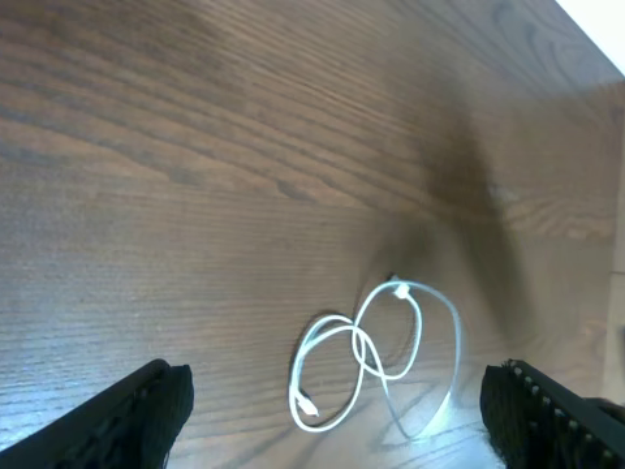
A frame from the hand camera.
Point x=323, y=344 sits 35.8 cm from the camera.
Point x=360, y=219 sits 37.6 cm from the camera.
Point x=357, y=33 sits 36.3 cm from the camera.
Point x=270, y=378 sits 32.7 cm from the camera.
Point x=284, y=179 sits 32.4 cm from the camera.
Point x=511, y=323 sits 57.4 cm from the camera.
